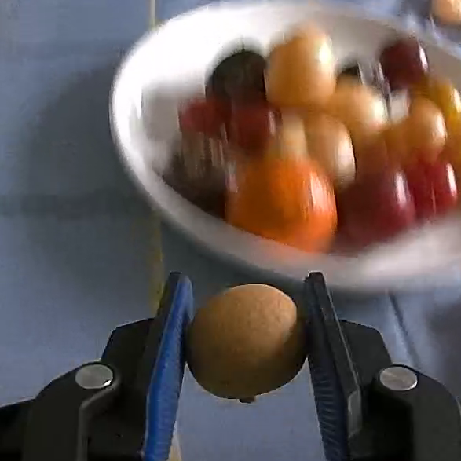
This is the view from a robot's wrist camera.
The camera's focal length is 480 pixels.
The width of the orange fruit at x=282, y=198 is 4 centimetres.
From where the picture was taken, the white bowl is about 30 centimetres away.
